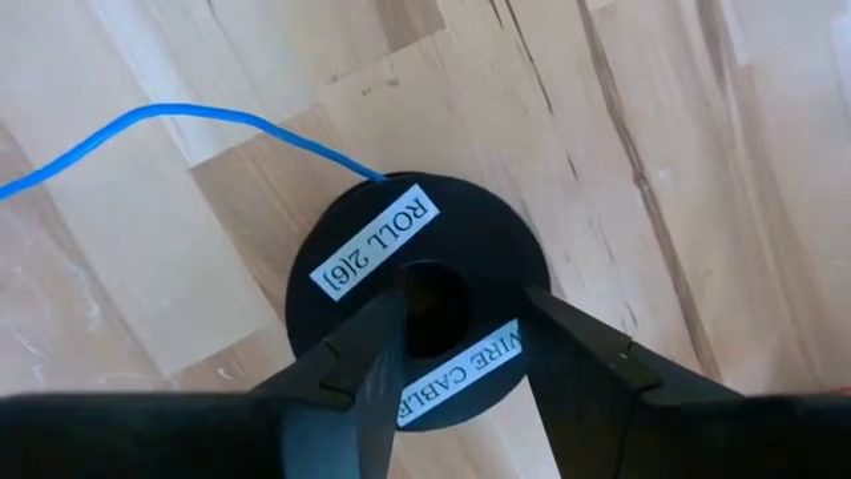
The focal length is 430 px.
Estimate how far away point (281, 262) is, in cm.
12.2
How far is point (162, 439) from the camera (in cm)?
3.3
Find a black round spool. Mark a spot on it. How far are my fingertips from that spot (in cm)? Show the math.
Where the fingertips would meet: pixel (465, 308), depth ~ 10.9 cm
Black round spool: pixel (474, 245), depth ~ 11.1 cm
Ahead = object depth - fingertip depth = 11.1 - 10.9 = 0.2 cm
Right of the fingertips ~ 0.2 cm
Down from the fingertips ~ -1.6 cm
Total distance = sqrt(ahead**2 + right**2 + down**2) = sqrt(0.2**2 + 0.2**2 + (-1.6)**2) = 1.6 cm
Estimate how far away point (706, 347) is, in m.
0.146
